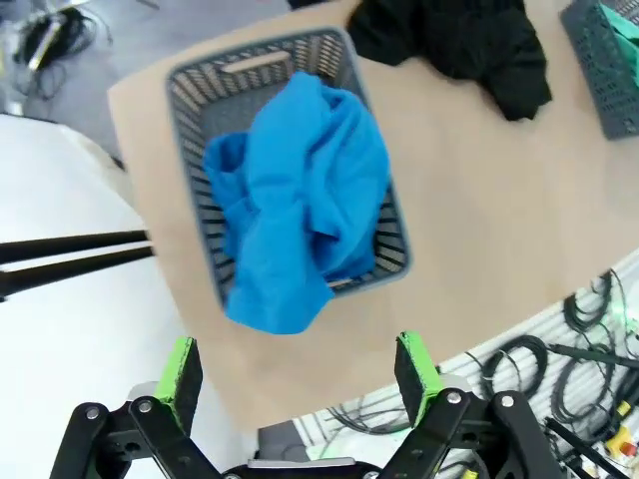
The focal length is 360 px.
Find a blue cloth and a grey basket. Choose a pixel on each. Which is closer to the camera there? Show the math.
Blue cloth: pixel (301, 182), depth: about 29.1 cm
Grey basket: pixel (218, 92), depth: about 46.0 cm
Compare the depths: 29.1 < 46.0
Answer: blue cloth
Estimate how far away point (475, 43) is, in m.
0.436
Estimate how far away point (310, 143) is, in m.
0.293
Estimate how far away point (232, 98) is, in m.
0.486
